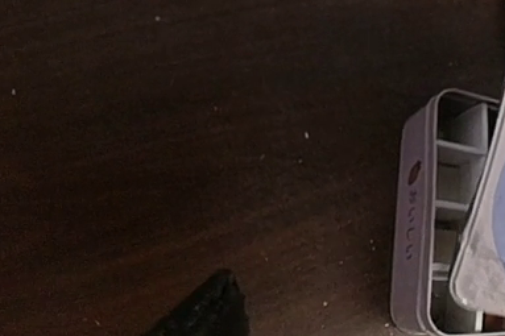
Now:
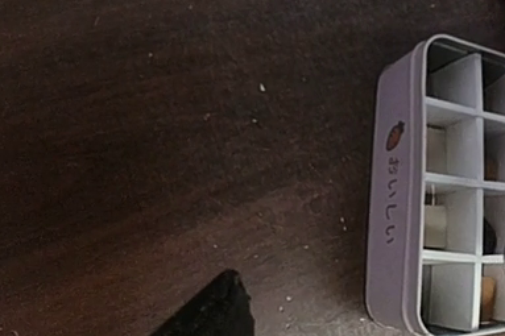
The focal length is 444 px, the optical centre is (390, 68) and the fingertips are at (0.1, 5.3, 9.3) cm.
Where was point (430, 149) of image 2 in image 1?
[444, 183]
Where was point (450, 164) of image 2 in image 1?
[462, 195]
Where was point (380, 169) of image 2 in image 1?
[403, 199]
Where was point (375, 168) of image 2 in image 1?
[399, 198]
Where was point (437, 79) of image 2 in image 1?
[454, 125]
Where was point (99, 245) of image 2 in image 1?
[172, 256]
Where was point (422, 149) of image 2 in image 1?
[433, 183]
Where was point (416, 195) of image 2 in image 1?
[428, 220]
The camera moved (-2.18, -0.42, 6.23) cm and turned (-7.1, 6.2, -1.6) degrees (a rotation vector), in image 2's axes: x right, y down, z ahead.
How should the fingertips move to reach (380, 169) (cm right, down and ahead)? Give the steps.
Same point in image 1: (403, 199)
Lens distortion: small
Corrected for the turn = (403, 199) rotated by (7.1, -6.2, 1.6) degrees = (352, 141)
Shift in x = 352 - 380 = -28 px
Pixels from centre = 352 - 390 = -38 px
Depth = (focal length * move right - pixels from centre * move ahead) / shift = (444 * (-2.18) - (-38) * 6.23) / (-28) = (-967.92 - (-236.74)) / (-28) = -731.18 / (-28) = 26.1 cm
Right of the camera = (x - centre x) * depth / focal length = (380 - 390) * 26.1 / 444 = -0.6 cm
Down from the camera = (y - centre y) * depth / focal length = (169 - 68) * 26.1 / 444 = 5.9 cm
Offset = (right, down, depth) - fingertips = (-0.6, 5.9, 26.1) - (0.1, 5.3, 9.3) = (-0.7, 0.6, 16.8) cm
Between the fingers? no
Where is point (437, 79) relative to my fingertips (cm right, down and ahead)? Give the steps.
Same point in image 1: (454, 125)
Lens distortion: small
Corrected for the turn = (454, 125) rotated by (7.1, -6.2, 1.6) degrees = (404, 70)
Shift in x = 404 - 437 = -33 px
Pixels from centre = 404 - 390 = 14 px
Depth = (focal length * move right - pixels from centre * move ahead) / shift = (444 * (-2.18) - 14 * 6.23) / (-33) = (-967.92 - 87.22) / (-33) = -1055.14 / (-33) = 32.0 cm
Right of the camera = (x - centre x) * depth / focal length = (437 - 390) * 32.0 / 444 = 3.4 cm
Down from the camera = (y - centre y) * depth / focal length = (79 - 68) * 32.0 / 444 = 0.8 cm
Offset = (right, down, depth) - fingertips = (3.4, 0.8, 32.0) - (0.1, 5.3, 9.3) = (3.3, -4.5, 22.7) cm
Between the fingers? no
